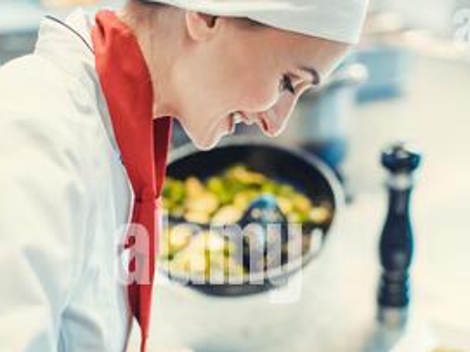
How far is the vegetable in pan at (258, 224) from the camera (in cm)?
143.5
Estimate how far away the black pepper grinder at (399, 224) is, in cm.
136.0
